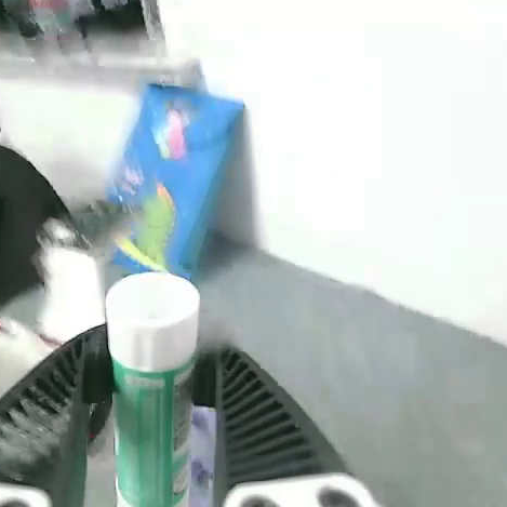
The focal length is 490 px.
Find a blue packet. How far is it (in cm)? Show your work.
Pixel: (173, 177)
Edge pixels: (144, 252), (199, 91)
Apparent size = sqrt((199 - 144)^2 + (252 - 91)^2) = 170 px
Real size ≈ 23.7 cm
Distance = focal length * real size / apparent size = 490 * 23.7 / 170 = 68.3 cm
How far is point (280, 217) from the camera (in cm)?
67.8
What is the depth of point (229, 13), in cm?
58.9
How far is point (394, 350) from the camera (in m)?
0.515
